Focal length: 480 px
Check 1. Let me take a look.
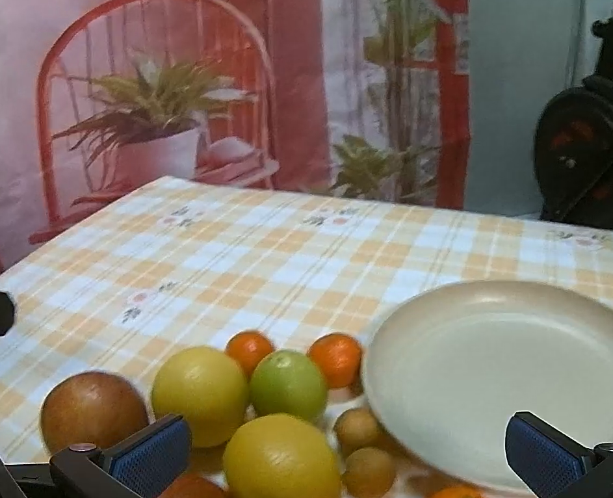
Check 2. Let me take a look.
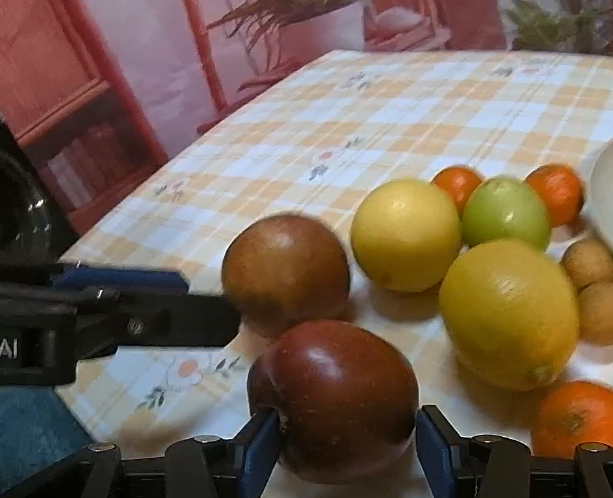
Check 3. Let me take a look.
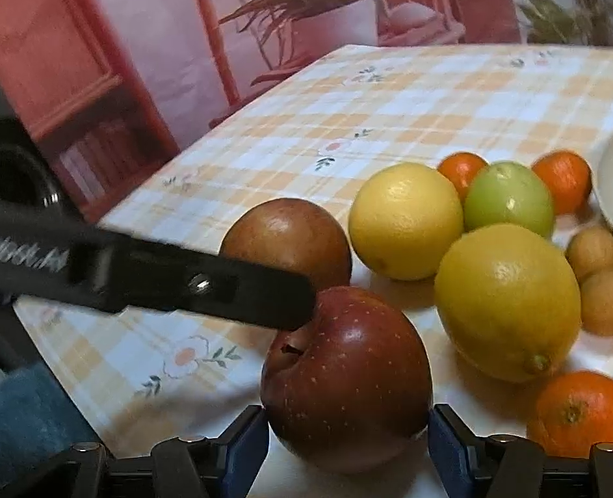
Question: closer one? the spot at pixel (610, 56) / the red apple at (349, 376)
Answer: red apple at (349, 376)

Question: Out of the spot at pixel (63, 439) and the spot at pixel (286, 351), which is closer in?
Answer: spot at pixel (286, 351)

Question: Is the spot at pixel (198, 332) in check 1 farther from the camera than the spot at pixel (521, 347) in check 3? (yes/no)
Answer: Yes

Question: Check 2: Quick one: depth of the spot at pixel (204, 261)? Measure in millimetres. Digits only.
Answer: 351

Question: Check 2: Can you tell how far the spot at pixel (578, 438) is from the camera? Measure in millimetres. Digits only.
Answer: 127

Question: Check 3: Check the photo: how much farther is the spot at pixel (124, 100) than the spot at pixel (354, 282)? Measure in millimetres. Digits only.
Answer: 449

